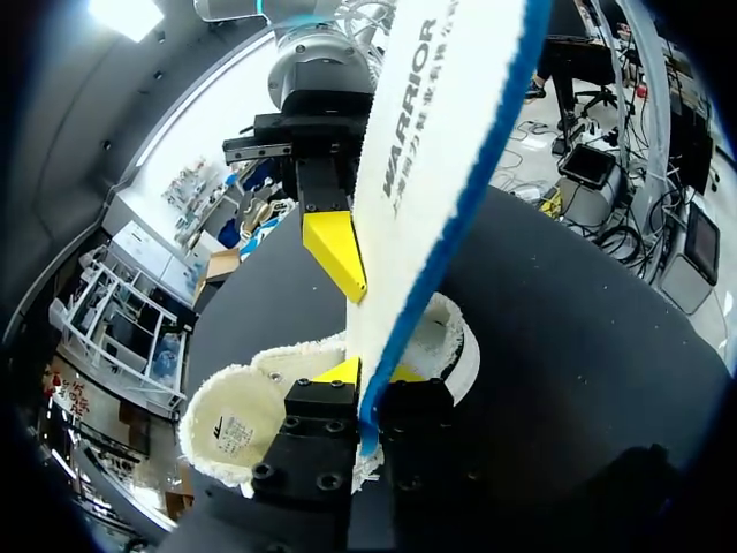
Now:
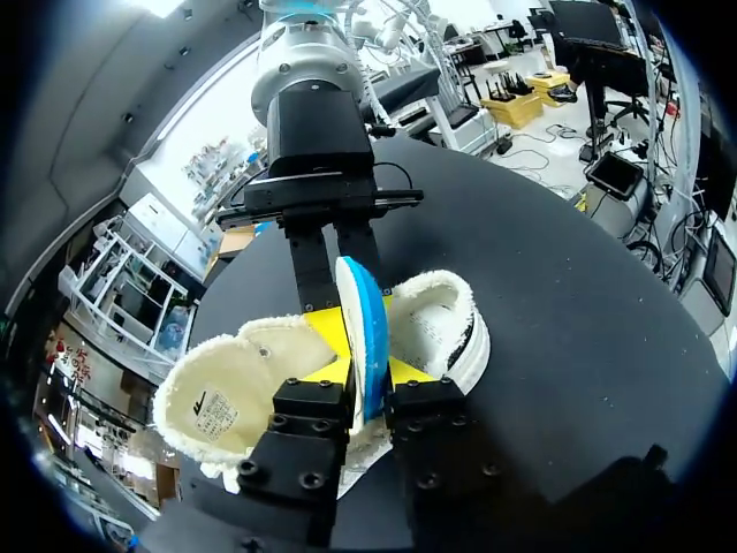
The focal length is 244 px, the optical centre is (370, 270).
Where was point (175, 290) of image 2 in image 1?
[165, 317]
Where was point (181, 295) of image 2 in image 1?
[171, 322]
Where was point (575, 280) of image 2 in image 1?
[554, 287]
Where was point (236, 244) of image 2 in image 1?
[224, 267]
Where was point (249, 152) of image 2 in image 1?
[227, 174]
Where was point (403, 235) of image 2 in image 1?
hidden
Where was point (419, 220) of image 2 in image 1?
hidden
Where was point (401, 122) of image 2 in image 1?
hidden
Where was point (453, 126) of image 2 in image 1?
hidden
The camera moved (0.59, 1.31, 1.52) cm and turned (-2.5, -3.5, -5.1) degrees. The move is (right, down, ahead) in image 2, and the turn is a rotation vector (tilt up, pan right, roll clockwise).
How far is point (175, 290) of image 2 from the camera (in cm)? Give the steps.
Same point in image 1: (165, 317)
Lens distortion: too large to triangulate
Estimated depth ≈ 262.6 cm
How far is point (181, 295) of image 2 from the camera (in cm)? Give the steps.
Same point in image 1: (171, 322)
Lens distortion: too large to triangulate
Estimated depth ≈ 268.7 cm
